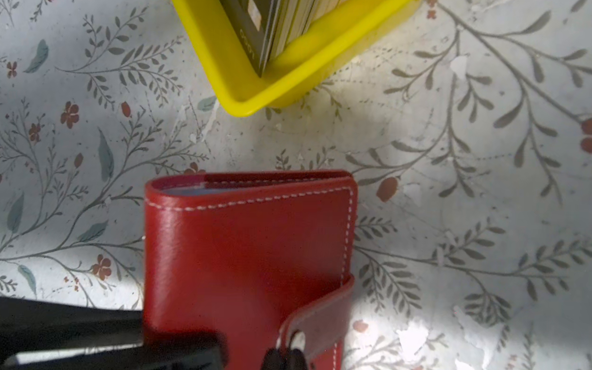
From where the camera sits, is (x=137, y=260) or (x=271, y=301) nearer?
(x=271, y=301)

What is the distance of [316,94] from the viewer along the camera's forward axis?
0.499 ft

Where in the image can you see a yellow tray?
(291, 92)

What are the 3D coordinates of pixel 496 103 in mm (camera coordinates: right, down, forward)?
(80, -30, 129)

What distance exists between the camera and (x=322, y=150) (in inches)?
5.96

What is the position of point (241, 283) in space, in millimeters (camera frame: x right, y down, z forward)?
(-17, 29, 100)

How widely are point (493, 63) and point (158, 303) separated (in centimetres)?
14.7

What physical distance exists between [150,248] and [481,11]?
0.148 meters

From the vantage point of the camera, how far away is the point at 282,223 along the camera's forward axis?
102 mm

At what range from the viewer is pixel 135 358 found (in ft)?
0.295

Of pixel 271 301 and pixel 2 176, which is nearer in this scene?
pixel 271 301

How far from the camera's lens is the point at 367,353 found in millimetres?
145

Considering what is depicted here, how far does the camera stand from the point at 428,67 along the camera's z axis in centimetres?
13.7

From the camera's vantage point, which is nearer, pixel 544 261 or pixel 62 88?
pixel 544 261

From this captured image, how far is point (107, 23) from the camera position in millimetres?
194

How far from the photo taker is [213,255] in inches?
3.61

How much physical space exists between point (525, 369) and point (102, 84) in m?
0.255

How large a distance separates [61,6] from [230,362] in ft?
0.770

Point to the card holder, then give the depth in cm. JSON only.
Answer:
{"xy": [241, 248], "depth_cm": 9.5}
